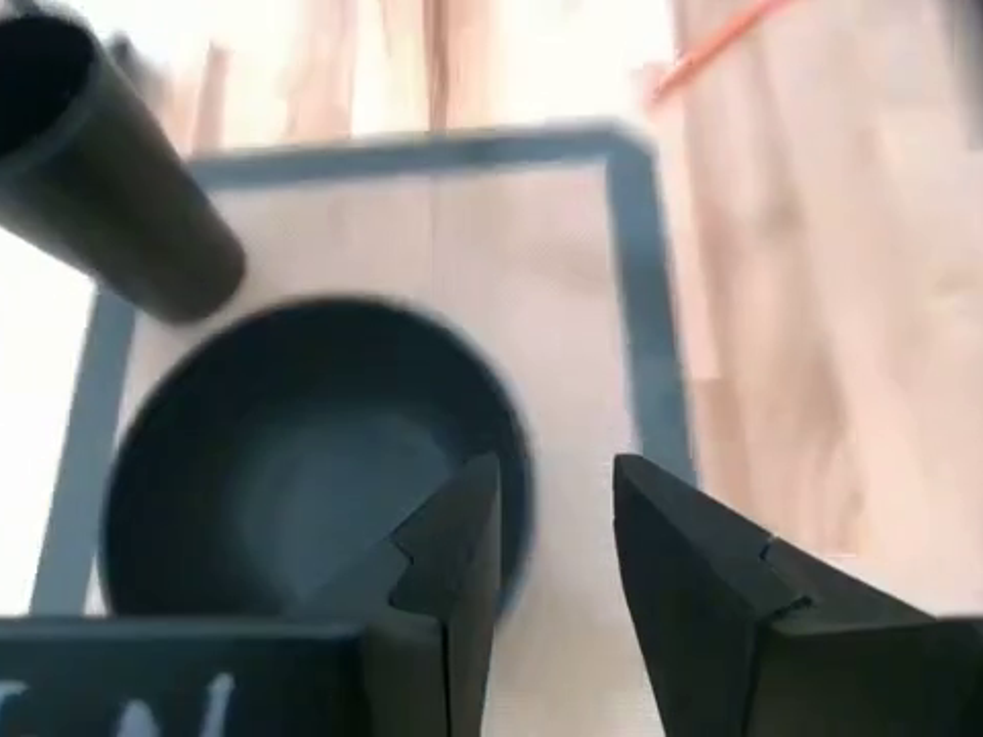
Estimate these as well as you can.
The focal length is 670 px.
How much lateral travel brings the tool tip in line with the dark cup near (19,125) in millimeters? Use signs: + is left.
200
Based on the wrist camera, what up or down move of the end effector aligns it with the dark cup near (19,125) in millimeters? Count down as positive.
-60
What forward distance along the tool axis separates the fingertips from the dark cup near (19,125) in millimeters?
178
